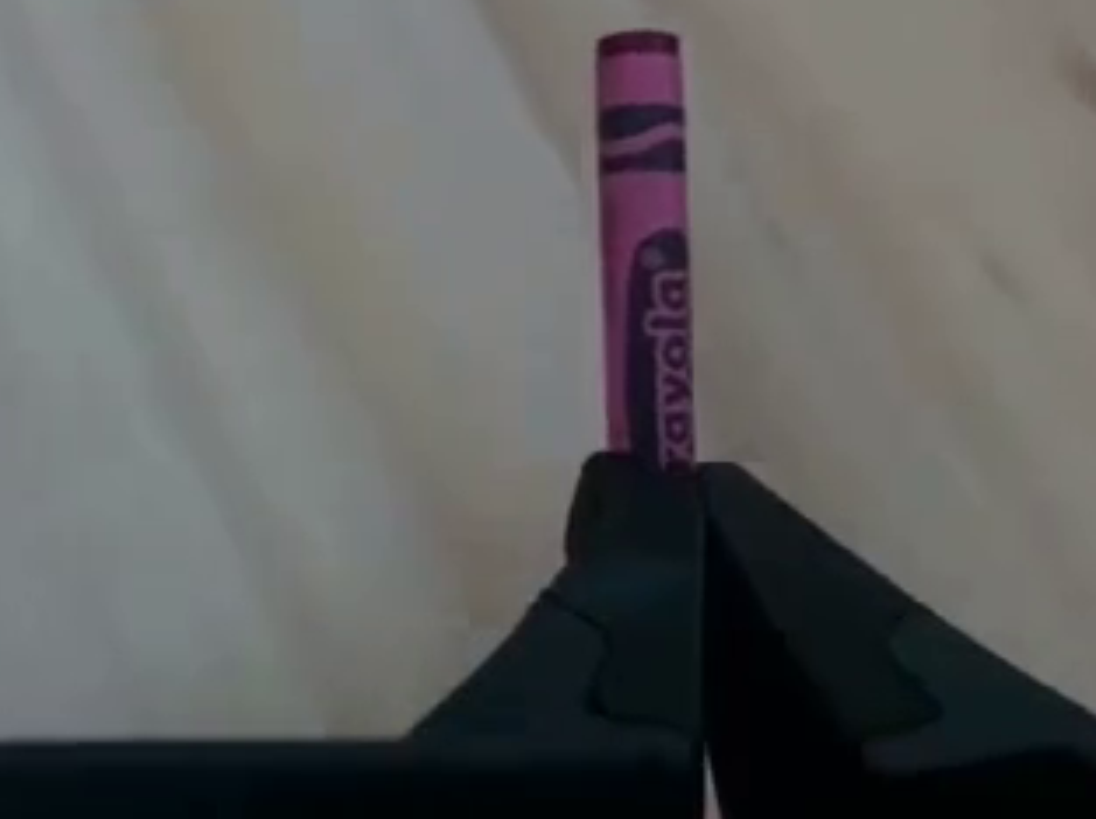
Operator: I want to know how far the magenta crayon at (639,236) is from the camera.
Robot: 10.8 centimetres
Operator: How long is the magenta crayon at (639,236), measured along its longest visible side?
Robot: 4.0 centimetres
